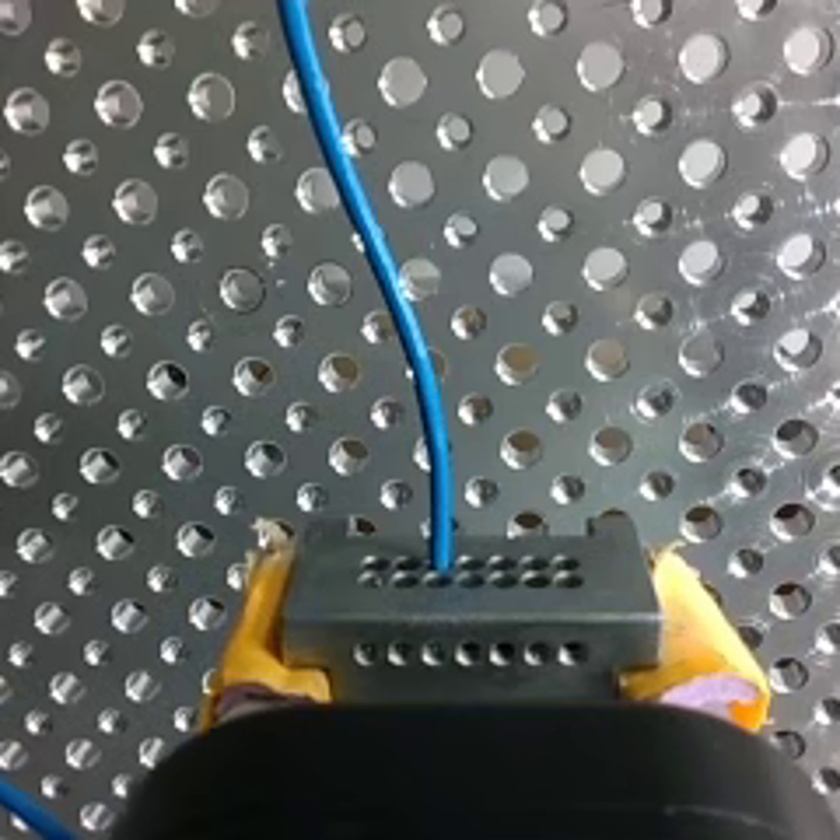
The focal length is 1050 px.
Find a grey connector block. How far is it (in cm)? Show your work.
Location: (516, 628)
Opposite edges: (284, 613), (659, 609)
Span in the image = √((659 - 284)² + (613 - 609)²) = 375 px
Physical span ≈ 3.9 cm
Distance = focal length · physical span / span in the image = 1050 · 3.9 / 375 = 10.9 cm
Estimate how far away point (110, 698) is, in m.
0.27
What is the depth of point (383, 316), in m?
0.23
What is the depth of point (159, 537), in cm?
25.6
